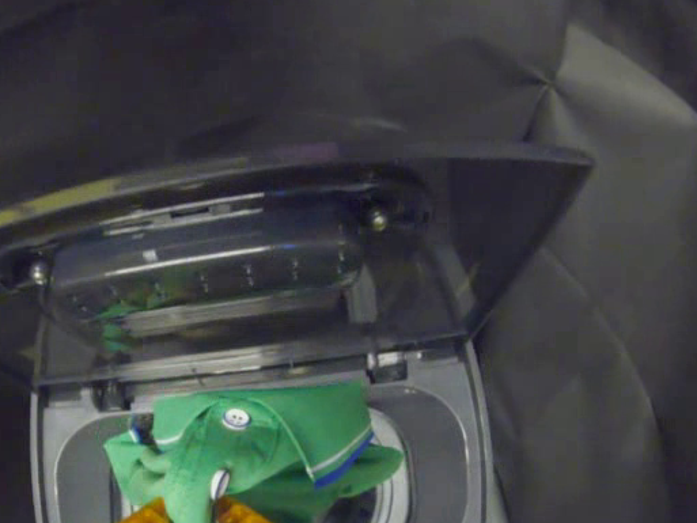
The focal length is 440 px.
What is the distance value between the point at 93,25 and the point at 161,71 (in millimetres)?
128

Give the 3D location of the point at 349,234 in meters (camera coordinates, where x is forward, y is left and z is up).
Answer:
(0.199, -0.001, 0.014)

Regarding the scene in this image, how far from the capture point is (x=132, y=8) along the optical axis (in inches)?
15.03

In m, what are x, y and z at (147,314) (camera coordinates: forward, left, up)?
(0.209, 0.104, -0.031)

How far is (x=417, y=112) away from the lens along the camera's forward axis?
62.6 centimetres

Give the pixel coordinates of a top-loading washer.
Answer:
[458, 485]

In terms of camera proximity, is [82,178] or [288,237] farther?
[82,178]

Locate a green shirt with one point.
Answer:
(268, 458)

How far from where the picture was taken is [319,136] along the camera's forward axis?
0.720 m

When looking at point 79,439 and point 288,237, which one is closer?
point 288,237

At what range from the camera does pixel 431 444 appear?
33.6cm

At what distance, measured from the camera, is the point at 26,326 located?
216 millimetres

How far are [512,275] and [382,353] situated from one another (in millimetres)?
136

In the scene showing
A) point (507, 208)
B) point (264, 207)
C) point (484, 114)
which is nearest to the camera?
point (264, 207)

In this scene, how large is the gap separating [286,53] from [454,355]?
18.92 inches

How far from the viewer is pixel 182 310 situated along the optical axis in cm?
21.2

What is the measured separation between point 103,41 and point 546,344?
2.467 feet

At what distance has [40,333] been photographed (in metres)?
0.227

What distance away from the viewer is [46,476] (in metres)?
0.286
